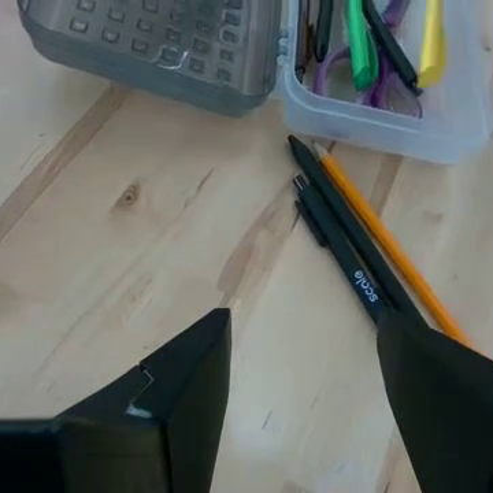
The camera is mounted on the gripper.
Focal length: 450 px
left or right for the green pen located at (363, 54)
Right
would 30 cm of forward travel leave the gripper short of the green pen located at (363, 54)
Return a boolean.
False
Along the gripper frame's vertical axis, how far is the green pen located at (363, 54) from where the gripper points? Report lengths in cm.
Up by 7.8 cm
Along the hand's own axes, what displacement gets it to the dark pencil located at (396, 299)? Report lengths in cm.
Right by 6.1 cm; down by 5.2 cm; forward by 12.3 cm
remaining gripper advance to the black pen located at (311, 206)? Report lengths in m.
0.148 m
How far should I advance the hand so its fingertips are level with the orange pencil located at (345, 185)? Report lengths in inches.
6.5 in
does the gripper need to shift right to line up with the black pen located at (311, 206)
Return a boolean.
True
